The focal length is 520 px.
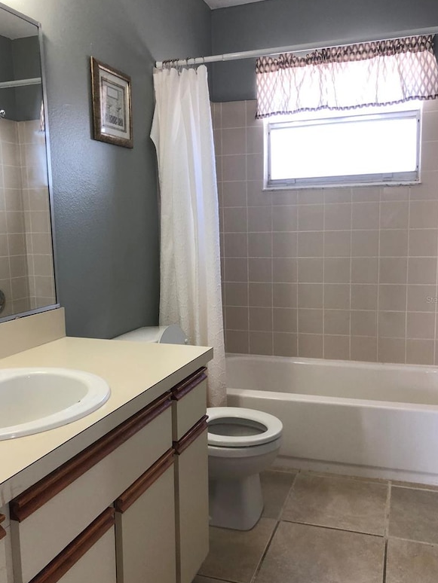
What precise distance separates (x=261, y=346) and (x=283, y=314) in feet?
0.87

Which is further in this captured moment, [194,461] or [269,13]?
[269,13]

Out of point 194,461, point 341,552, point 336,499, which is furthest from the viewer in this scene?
point 336,499

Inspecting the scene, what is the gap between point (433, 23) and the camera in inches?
117

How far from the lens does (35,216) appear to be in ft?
5.87

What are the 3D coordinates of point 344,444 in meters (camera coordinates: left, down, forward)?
(-0.62, 0.76, 2.58)

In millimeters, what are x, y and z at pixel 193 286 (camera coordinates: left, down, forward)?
(126, -24, 2570)

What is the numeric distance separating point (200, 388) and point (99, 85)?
1.30m

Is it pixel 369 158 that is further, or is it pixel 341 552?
pixel 369 158

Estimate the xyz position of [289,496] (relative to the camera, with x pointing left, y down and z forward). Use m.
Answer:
(-0.33, 0.95, 2.41)

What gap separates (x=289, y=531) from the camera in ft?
7.02

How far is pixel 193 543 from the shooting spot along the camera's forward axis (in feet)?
5.36

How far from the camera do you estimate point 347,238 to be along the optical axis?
3.21 m

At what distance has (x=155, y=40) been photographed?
2628mm

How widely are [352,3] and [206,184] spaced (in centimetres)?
157

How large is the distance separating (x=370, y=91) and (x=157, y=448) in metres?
2.49

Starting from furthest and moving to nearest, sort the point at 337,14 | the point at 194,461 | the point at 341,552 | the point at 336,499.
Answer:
the point at 337,14
the point at 336,499
the point at 341,552
the point at 194,461

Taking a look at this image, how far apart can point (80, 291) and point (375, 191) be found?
1.92m

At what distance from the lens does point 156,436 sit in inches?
54.2

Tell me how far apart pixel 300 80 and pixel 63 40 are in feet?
5.39

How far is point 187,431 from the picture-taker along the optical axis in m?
1.57

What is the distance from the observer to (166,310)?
262 cm

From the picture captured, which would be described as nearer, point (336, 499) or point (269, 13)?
point (336, 499)
